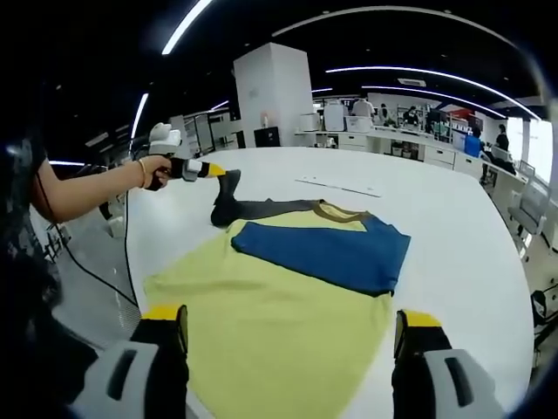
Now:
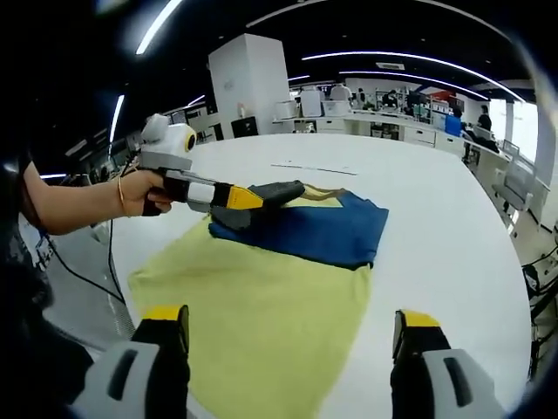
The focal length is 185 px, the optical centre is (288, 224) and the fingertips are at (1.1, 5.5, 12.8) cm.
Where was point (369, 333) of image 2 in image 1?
[384, 360]
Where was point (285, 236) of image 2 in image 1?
[307, 257]
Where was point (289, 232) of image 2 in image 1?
[311, 253]
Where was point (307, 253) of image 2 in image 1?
[329, 276]
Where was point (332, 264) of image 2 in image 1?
[354, 290]
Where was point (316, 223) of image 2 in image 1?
[340, 247]
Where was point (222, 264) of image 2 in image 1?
[242, 279]
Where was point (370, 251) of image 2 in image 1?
[392, 280]
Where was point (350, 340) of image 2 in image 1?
[366, 365]
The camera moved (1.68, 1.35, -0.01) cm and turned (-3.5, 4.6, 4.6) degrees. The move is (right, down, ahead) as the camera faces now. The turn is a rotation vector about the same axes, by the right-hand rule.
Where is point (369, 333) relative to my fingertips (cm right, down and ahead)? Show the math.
In image 1: (384, 360)
Lens distortion: too large to triangulate
Depth by eye ~ 15.4 cm
Right of the camera ~ 8.4 cm
Down from the camera ~ 11.4 cm
From the fingertips = (right, down, depth) - fingertips = (8.4, 11.4, 15.4) - (1.1, 5.5, 12.8) = (7.3, 5.9, 2.6) cm
Between the fingers? no
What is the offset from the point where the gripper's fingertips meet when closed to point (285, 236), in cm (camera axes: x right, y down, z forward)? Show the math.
In image 1: (307, 257)
Lens distortion: small
With the camera's turn undone = (307, 257) rotated by (3.5, -4.6, -4.6) degrees = (294, 244)
Parallax in x = 294 - 285 = 9 px, too small to triangulate
Depth by eye ~ 29.6 cm
Right of the camera = (x - centre x) * depth / focal length = (285 - 288) * 29.6 / 185 = -0.5 cm
Down from the camera = (y - centre y) * depth / focal length = (236 - 224) * 29.6 / 185 = 1.9 cm
From the fingertips = (right, down, depth) - fingertips = (-0.5, 1.9, 29.6) - (1.1, 5.5, 12.8) = (-1.6, -3.6, 16.8) cm
Between the fingers? no
